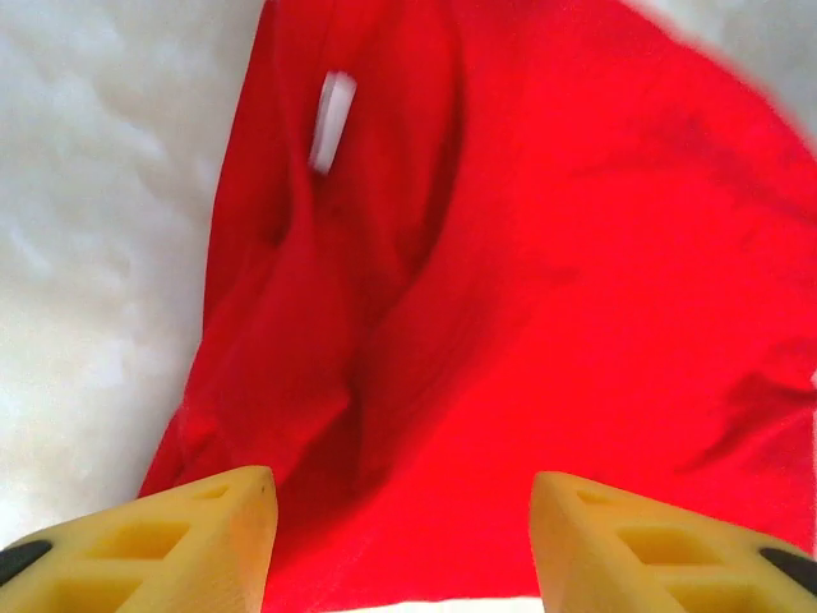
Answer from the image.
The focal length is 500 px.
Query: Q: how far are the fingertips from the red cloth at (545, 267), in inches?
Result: 5
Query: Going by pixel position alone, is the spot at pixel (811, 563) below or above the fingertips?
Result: below
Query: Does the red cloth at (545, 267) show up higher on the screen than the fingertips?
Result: yes
